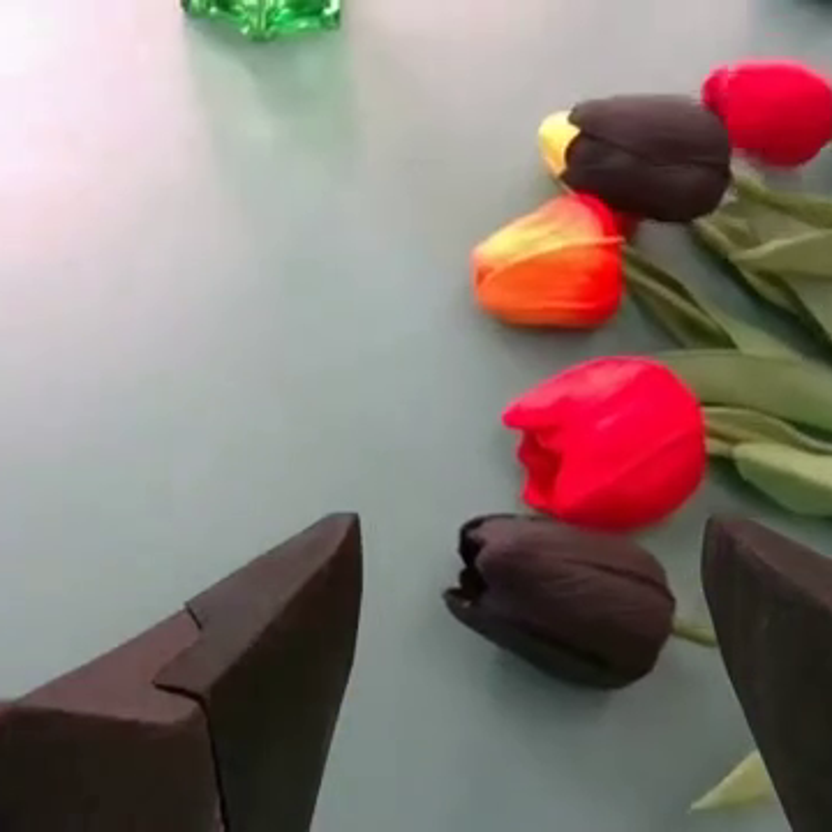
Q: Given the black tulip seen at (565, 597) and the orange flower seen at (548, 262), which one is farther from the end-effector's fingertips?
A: orange flower
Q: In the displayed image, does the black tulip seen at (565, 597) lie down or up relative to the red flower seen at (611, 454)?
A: down
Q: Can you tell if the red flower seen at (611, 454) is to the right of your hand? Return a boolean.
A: True
